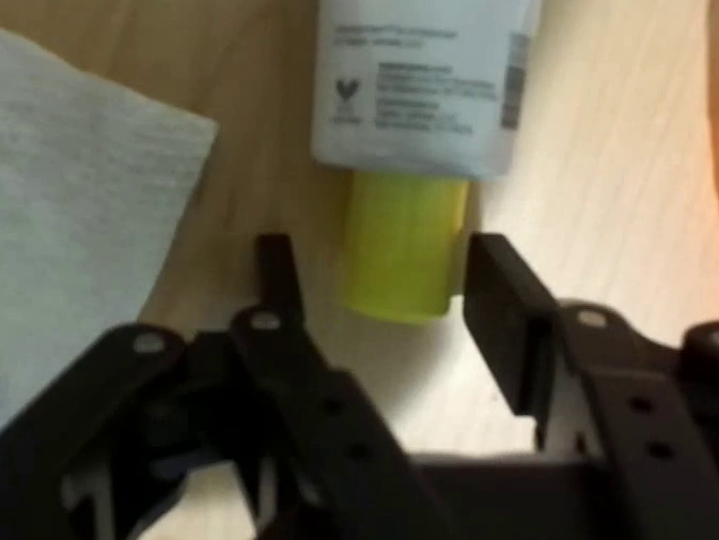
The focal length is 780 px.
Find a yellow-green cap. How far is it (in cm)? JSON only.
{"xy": [407, 210], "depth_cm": 15.0}
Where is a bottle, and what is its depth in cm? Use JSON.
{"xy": [422, 51], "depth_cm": 14.2}
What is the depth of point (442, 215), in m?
0.150
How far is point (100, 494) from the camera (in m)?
0.098
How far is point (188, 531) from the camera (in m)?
0.184
